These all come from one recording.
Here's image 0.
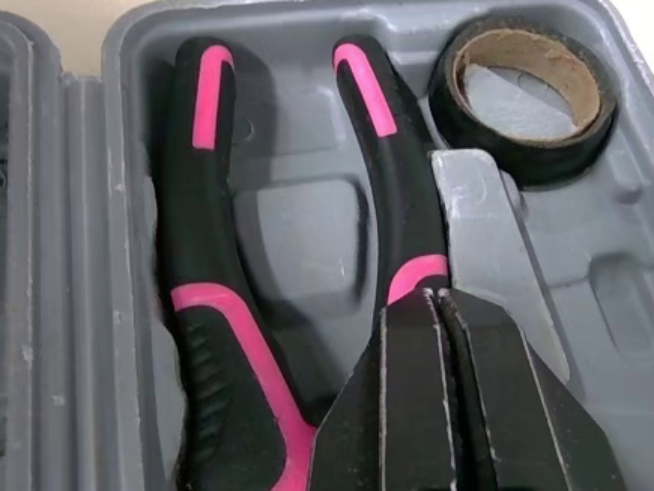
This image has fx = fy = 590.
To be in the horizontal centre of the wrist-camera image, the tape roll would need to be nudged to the left.
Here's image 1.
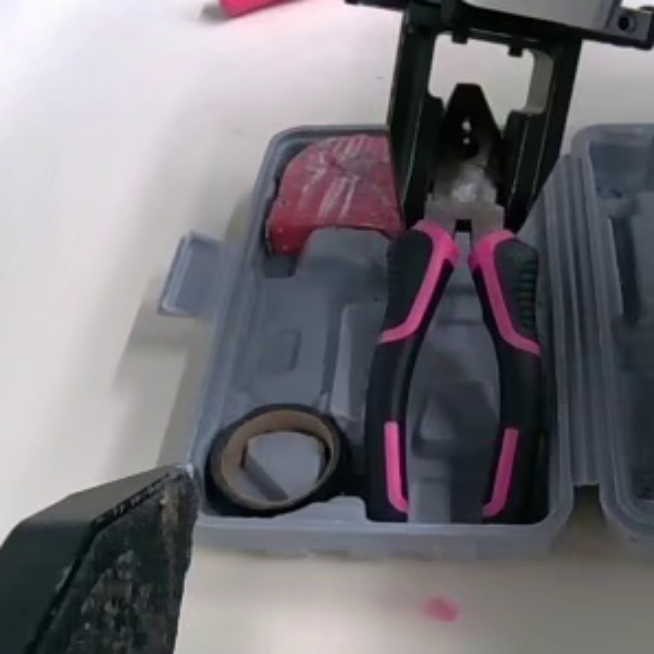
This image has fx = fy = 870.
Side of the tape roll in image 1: left.
